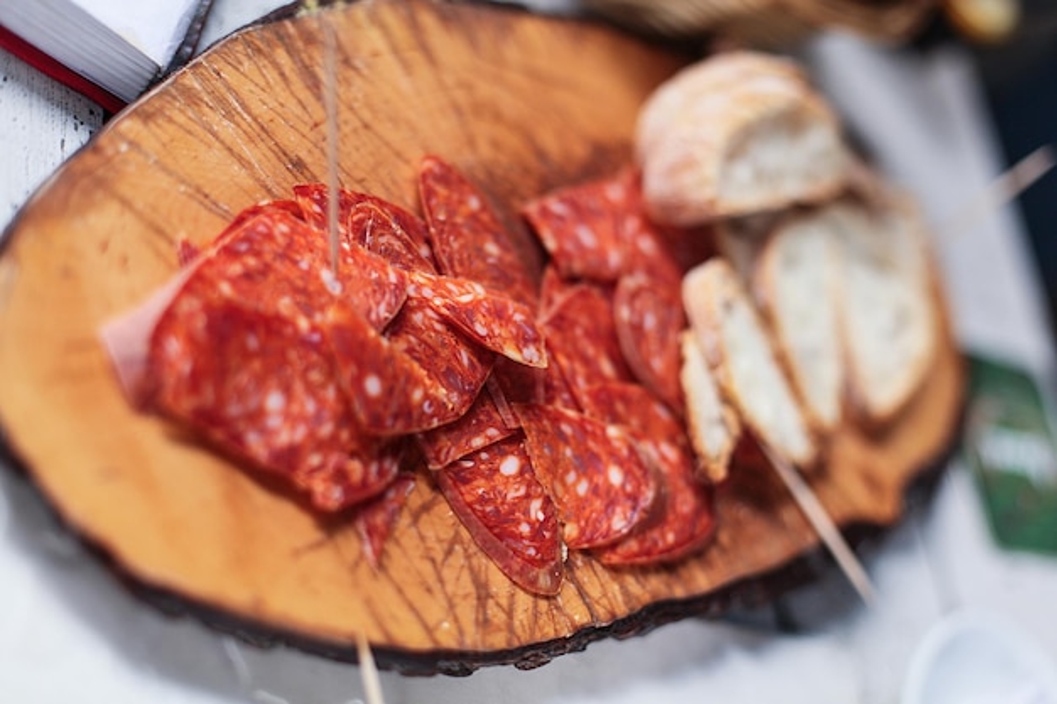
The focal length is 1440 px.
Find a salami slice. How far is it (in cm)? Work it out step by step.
Pixel: (264, 397)
Edges: (161, 316), (380, 490)
Apparent size = √((380 − 161)² + (490 − 316)²) = 280 px
Physical size ≈ 8.0 cm
Distance from the camera = focal length × physical size ÷ apparent size = 1440 × 8.0 ÷ 280 = 41.1 cm
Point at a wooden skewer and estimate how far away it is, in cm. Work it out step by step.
Pixel: (330, 132)
Edges: (323, 17), (336, 277)
Apparent size = √((336 − 323)² + (277 − 17)²) = 260 px
Physical size ≈ 7.8 cm
Distance from the camera = focal length × physical size ÷ apparent size = 1440 × 7.8 ÷ 260 = 43.2 cm
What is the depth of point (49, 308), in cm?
39.6
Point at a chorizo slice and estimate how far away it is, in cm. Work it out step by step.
Pixel: (507, 514)
Edges: (473, 453), (556, 593)
Apparent size = √((556 − 473)² + (593 − 453)²) = 163 px
Physical size ≈ 5.2 cm
Distance from the camera = focal length × physical size ÷ apparent size = 1440 × 5.2 ÷ 163 = 45.9 cm
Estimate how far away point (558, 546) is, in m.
0.47
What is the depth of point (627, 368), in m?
0.53
